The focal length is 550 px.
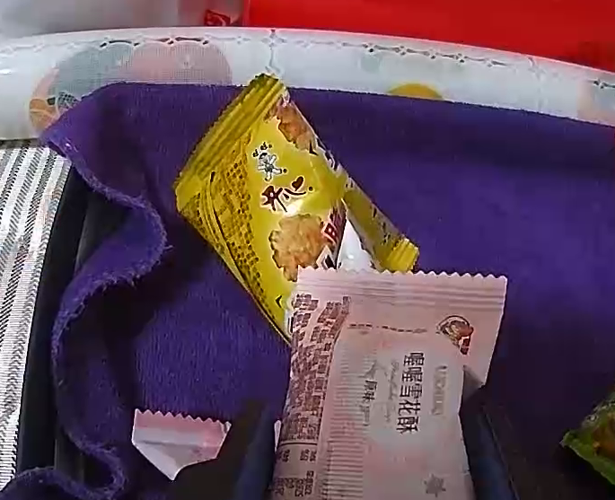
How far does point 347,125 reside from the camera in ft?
0.708

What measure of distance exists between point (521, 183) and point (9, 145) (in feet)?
0.770

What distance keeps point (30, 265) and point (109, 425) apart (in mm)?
84

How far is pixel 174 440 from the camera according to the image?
126mm

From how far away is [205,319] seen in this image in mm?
172

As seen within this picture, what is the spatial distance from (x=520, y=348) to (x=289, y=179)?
0.332 feet

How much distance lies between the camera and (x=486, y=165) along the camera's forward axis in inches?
9.16

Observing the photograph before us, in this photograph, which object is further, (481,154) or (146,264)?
(481,154)

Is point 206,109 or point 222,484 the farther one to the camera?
point 206,109

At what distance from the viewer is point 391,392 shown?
0.111 meters

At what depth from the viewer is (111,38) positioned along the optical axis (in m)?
0.201

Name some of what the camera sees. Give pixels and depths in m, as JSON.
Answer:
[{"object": "pale pink snack packet", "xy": [382, 414], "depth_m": 0.109}, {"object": "yellow packet", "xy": [274, 198], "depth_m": 0.155}, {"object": "purple towel", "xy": [498, 207], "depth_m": 0.227}]

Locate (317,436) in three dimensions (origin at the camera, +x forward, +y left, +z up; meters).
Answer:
(0.108, -0.002, -0.038)

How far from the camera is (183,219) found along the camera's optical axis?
0.193 meters

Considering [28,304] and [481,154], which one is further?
[481,154]

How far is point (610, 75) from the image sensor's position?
25.0cm

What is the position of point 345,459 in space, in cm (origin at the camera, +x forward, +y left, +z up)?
(10.5, -0.7, -4.2)

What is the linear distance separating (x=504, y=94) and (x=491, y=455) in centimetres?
18.3
